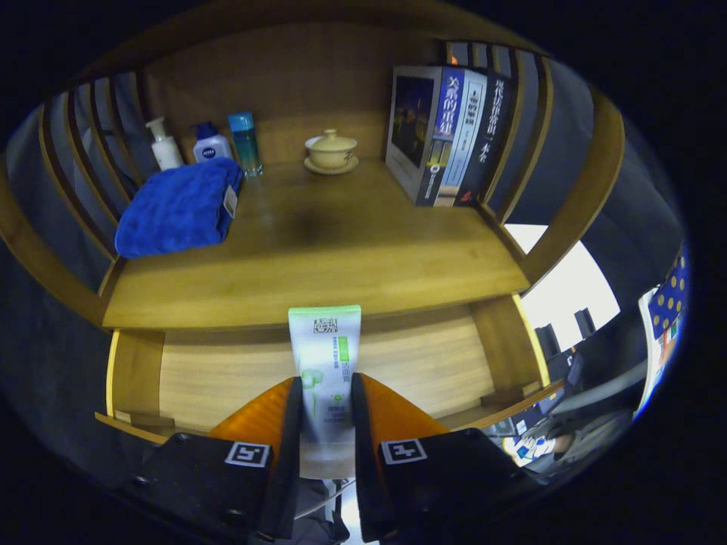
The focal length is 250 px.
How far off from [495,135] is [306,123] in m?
0.341

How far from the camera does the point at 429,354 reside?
13.19 inches

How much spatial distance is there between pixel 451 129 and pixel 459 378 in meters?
0.388

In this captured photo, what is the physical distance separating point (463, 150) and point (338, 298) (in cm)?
28.6

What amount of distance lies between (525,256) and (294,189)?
1.248 ft

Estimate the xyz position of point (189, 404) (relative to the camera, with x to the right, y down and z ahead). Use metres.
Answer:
(-0.228, 0.207, 0.228)

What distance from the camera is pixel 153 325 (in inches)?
8.39

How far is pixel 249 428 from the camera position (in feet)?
0.223

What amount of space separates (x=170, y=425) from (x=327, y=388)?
0.295m

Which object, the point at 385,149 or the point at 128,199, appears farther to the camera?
the point at 385,149

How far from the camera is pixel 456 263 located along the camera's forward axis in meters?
0.307

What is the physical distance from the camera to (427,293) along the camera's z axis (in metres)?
0.275

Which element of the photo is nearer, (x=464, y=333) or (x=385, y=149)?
(x=464, y=333)

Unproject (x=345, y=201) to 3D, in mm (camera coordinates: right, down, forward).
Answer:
(-25, -128, 375)

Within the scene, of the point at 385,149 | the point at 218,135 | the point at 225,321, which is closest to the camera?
the point at 225,321

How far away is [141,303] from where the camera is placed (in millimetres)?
225

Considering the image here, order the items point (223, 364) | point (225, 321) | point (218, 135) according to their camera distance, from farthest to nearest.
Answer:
point (218, 135), point (223, 364), point (225, 321)

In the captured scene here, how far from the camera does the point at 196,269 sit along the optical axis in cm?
27.0

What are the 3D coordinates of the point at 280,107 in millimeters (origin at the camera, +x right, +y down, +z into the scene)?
(-137, -359, 347)

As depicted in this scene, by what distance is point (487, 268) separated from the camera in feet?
1.002

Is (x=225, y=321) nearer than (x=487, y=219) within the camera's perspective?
Yes

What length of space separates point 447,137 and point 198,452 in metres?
0.384

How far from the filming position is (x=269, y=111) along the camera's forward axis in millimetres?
348
